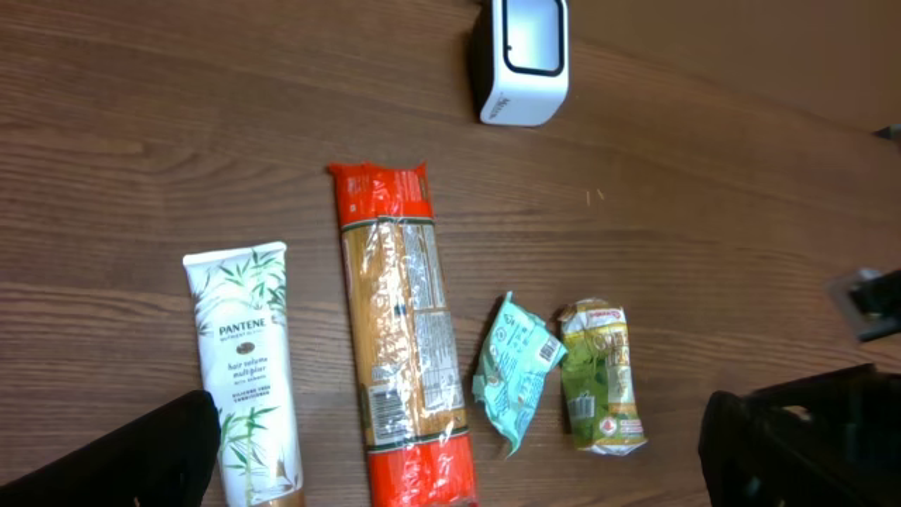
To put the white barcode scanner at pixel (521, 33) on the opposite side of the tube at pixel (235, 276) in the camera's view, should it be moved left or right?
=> left
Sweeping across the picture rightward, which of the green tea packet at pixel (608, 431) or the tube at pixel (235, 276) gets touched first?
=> the tube
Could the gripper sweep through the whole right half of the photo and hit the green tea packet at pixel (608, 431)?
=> yes
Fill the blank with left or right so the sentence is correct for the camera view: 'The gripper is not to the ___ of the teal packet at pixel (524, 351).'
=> right
